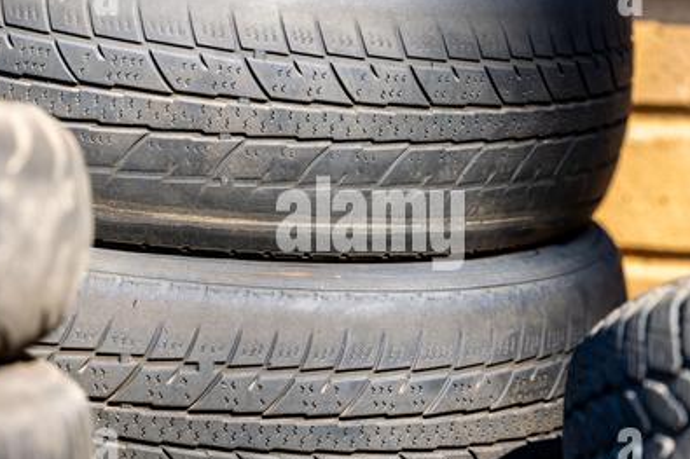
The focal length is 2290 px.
- Tell me how far into the scene the black rubber tire at (332, 365) sits, measured from the camera. (in cm) Number only.
= 213
